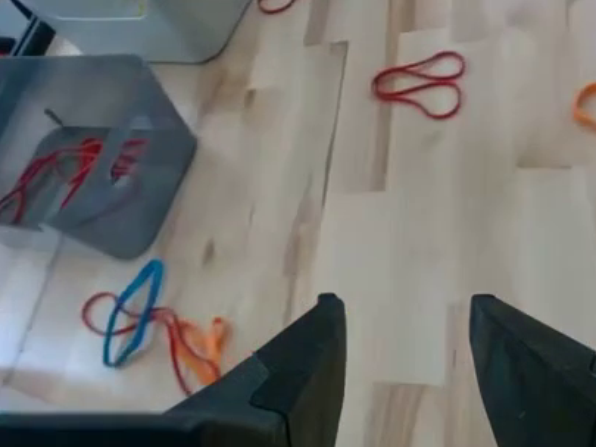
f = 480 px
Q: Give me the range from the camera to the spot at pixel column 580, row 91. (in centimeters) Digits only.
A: 30.6
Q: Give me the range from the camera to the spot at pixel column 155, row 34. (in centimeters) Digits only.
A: 44.6
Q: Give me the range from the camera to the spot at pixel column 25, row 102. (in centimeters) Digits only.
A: 46.7
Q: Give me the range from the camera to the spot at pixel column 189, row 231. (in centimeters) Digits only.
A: 37.5
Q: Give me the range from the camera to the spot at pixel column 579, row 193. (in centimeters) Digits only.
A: 27.5
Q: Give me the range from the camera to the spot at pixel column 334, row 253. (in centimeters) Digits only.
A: 32.0
